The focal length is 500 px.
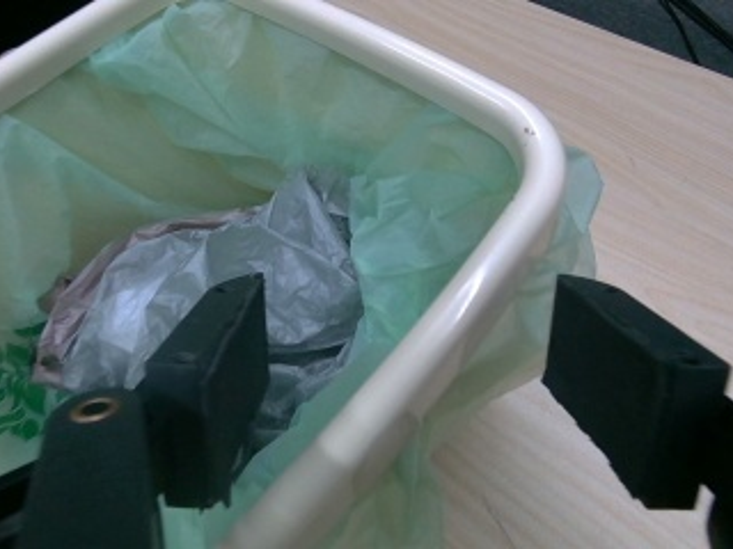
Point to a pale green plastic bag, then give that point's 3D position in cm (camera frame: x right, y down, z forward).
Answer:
(225, 78), at (-5.0, -6.9, 17.4)

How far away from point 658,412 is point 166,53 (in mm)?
179

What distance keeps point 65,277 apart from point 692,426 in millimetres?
194

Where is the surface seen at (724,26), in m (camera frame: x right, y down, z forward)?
(0.895, -0.621, 1.236)

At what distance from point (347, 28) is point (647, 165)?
0.22 m

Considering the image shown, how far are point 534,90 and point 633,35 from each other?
1.20 metres

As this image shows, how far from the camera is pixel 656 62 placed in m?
0.33

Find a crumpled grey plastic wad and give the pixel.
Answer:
(214,268)

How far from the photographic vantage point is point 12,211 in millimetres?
165

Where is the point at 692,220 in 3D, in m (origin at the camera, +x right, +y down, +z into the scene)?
(0.174, -0.029, 0.264)

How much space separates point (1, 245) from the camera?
167 millimetres

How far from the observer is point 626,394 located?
0.07 metres

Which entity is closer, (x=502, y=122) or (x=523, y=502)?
(x=502, y=122)

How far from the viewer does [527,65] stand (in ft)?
1.10

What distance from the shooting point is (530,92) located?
32.3cm

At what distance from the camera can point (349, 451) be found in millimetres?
81

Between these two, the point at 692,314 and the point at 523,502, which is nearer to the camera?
the point at 523,502

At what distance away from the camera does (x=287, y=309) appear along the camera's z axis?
0.17m

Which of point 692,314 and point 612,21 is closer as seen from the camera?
point 692,314
